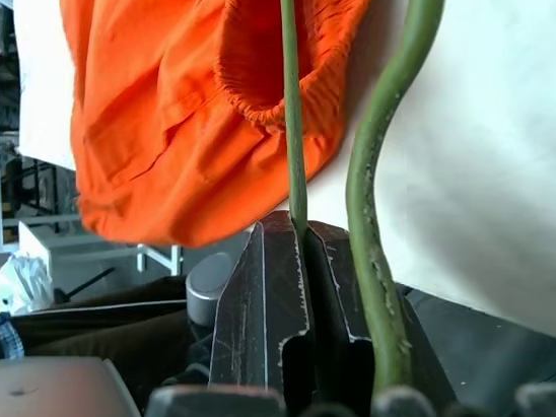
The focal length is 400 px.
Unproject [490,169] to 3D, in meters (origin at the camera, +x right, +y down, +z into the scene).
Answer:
(0.063, -0.012, 0.119)

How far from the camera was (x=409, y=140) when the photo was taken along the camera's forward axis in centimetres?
13.7

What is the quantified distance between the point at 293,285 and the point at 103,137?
27.0 cm

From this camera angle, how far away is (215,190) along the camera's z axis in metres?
0.21

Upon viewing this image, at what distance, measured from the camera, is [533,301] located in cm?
11.5

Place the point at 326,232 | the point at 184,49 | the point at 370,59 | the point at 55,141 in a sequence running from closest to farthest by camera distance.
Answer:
the point at 326,232 → the point at 370,59 → the point at 184,49 → the point at 55,141

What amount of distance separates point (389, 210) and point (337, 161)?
0.100ft

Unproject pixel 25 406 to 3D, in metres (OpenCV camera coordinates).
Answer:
(-0.144, 0.113, 0.225)

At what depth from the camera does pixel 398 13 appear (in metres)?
0.14

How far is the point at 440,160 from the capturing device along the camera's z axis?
0.13 m

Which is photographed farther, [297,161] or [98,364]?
[98,364]

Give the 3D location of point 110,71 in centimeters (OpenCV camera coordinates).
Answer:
(-11.6, -9.5, 27.1)

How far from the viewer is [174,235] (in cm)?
23.6

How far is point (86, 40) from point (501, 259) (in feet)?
1.05

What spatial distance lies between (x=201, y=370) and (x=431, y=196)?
0.859ft

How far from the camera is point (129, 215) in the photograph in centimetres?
29.8

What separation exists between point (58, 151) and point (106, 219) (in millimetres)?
241

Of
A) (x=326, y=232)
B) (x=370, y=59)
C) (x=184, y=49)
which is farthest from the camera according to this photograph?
(x=184, y=49)

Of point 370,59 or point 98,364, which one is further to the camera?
point 98,364

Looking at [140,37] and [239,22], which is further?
[140,37]

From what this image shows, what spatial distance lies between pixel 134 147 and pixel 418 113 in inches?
8.11

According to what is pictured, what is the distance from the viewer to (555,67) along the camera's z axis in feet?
0.34

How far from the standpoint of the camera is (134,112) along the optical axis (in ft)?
0.89
